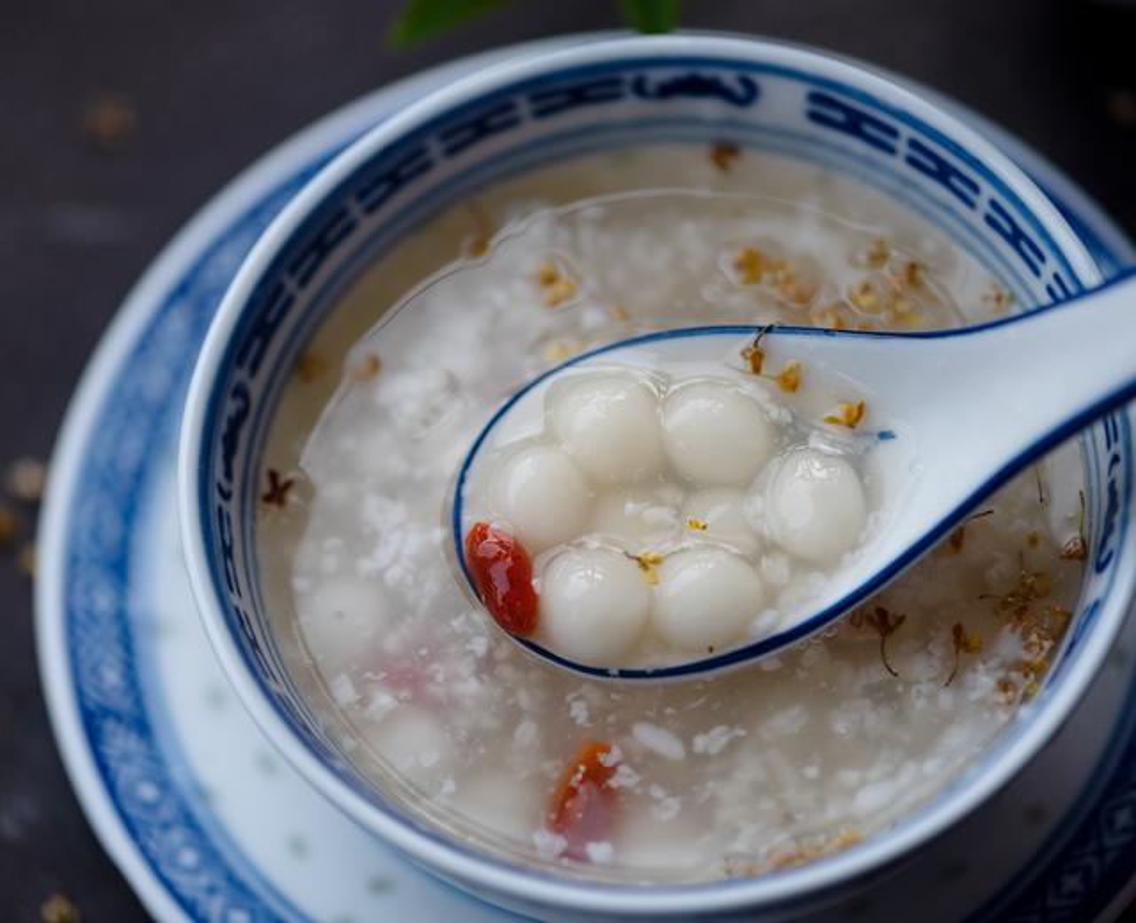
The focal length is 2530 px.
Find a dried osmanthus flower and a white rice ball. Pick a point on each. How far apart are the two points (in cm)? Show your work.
Dried osmanthus flower: at (879, 627), depth ≈ 32.9 cm
White rice ball: at (593, 606), depth ≈ 31.8 cm
Gap across the image ≈ 3.7 cm
Depth gap = 32.9 - 31.8 = 1.1 cm
Straight-line distance = √(gap across the image² + depth gap²) = √(3.7² + 1.1²) = 3.9 cm
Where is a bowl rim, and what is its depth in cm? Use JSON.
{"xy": [490, 865], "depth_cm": 29.2}
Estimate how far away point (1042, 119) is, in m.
0.429
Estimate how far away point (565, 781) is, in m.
0.325
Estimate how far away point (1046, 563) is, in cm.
33.0
